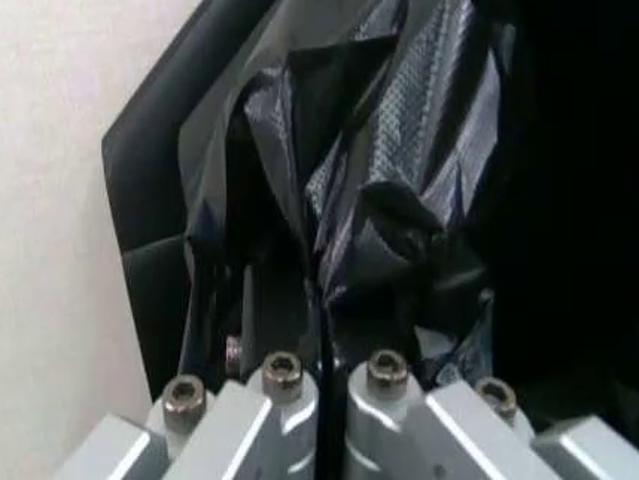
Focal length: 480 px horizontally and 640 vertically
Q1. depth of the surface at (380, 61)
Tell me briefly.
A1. Around 0.119m.

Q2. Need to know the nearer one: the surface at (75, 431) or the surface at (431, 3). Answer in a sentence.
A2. It's the surface at (431, 3).

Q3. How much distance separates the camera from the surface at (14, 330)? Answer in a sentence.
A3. The surface at (14, 330) sits about 0.207m away.

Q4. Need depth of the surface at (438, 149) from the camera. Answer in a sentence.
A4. The surface at (438, 149) sits about 0.117m away.

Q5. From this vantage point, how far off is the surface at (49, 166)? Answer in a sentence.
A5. I'd say 0.194m.

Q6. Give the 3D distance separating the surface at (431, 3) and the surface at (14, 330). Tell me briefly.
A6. Roughly 0.202m in a straight line.

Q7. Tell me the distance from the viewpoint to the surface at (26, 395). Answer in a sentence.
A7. That's 0.216m.

